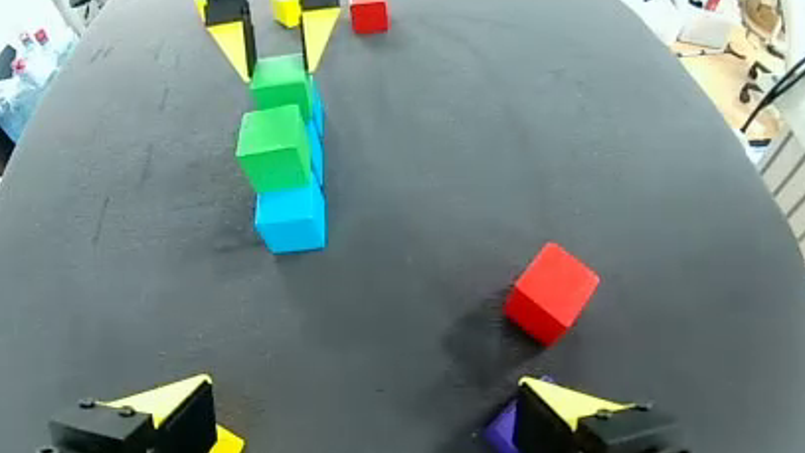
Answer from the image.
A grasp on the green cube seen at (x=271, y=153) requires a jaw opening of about 0.03 meters.
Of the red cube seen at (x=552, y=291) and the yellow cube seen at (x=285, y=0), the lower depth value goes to the red cube.
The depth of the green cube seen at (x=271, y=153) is 0.19 meters.
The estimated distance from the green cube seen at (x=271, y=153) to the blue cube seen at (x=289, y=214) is 0.03 meters.
